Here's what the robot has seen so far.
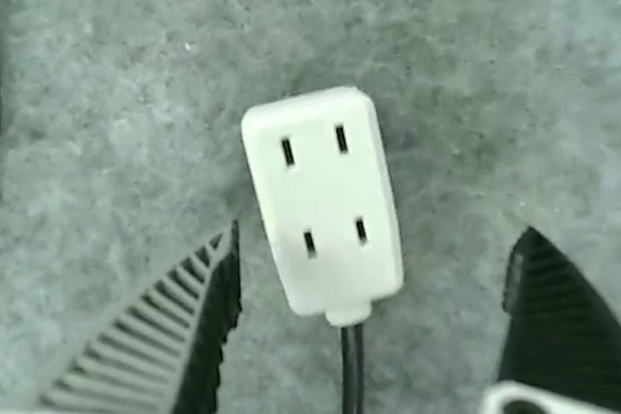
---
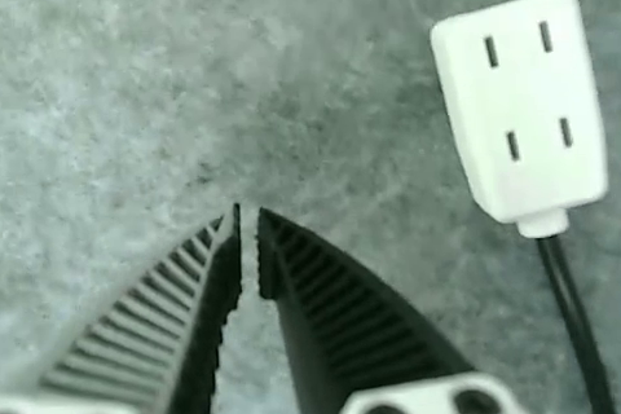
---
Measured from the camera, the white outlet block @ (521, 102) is 0.119 metres away.
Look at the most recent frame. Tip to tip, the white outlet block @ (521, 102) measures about 0.051 metres.
